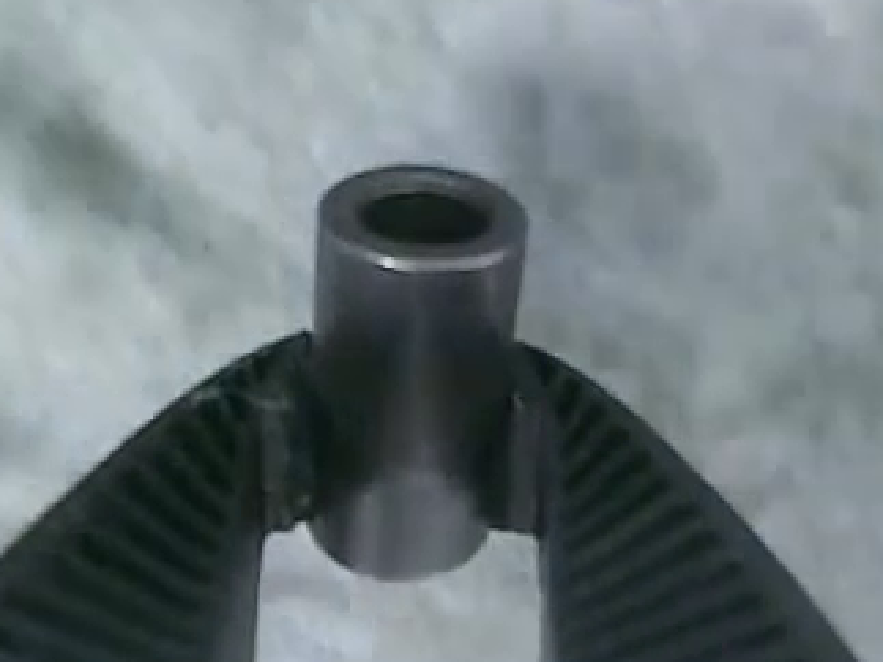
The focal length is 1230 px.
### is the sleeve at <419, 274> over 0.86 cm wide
Yes

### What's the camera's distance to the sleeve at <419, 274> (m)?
0.106 m

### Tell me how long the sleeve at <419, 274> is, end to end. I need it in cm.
4.0 cm

